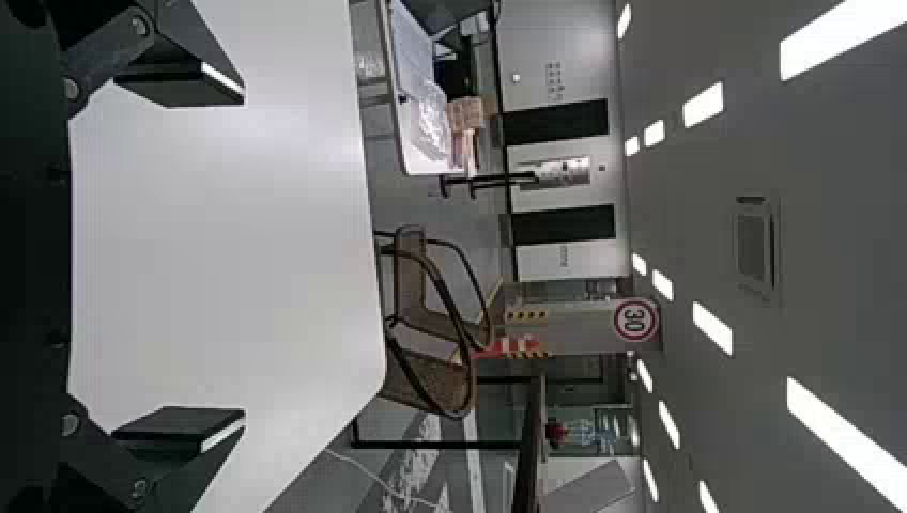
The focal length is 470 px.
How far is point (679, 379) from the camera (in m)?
6.687
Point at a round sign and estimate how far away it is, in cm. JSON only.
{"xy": [638, 321], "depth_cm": 467.5}
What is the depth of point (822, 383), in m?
3.006
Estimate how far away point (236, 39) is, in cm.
40.1
